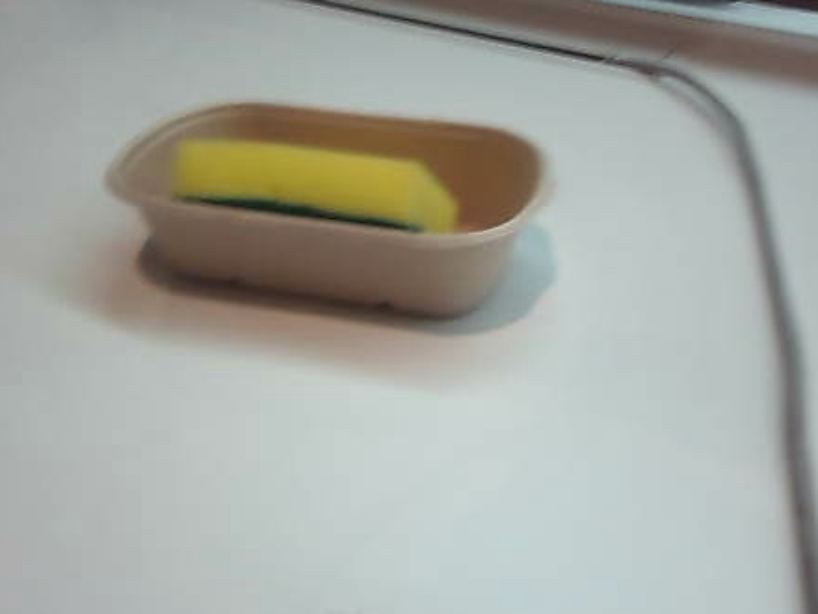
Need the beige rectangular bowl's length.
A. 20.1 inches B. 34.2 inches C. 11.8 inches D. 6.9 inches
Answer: D.
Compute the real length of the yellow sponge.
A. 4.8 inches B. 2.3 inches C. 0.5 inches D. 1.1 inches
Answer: A.
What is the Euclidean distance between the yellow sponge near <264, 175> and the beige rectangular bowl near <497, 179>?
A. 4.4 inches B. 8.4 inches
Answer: A.
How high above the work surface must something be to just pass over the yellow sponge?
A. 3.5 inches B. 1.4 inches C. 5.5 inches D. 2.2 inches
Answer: D.
